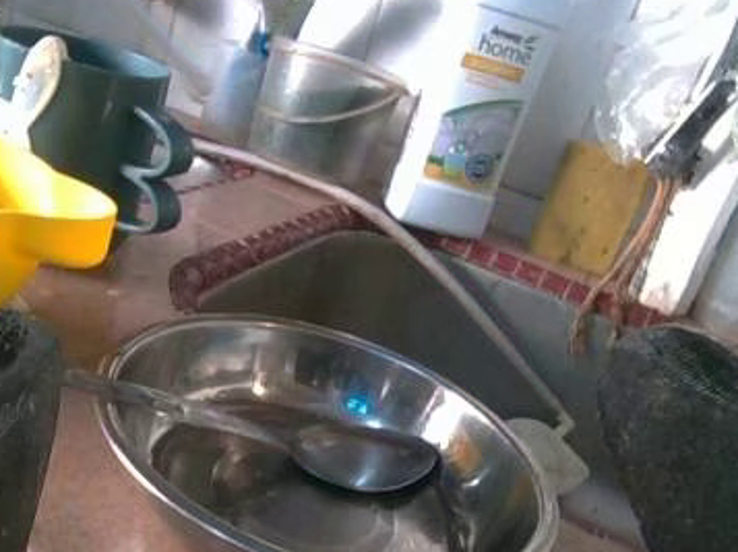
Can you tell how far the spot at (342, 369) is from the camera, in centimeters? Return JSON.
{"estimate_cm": 33.0}
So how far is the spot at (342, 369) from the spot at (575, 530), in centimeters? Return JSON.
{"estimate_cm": 10.6}
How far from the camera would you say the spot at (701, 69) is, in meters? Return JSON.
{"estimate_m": 0.575}
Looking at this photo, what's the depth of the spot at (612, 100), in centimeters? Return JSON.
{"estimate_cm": 62.0}
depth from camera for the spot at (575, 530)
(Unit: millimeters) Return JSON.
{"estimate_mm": 319}
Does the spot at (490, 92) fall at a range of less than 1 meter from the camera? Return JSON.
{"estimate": true}
